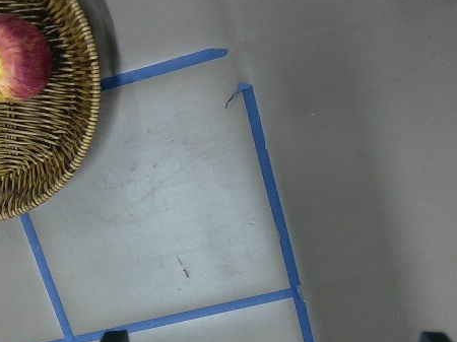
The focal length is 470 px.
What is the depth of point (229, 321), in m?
0.462
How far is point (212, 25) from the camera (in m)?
0.400
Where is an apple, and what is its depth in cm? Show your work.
Pixel: (0, 55)
Edge pixels: (1, 14), (1, 101)
Size in pixels = 101 - 14 = 87 px
Actual size ≈ 6.5 cm
Distance from the camera = focal length · actual size / size in pixels = 470 · 6.5 / 87 = 35.1 cm
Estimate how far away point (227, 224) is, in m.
0.440
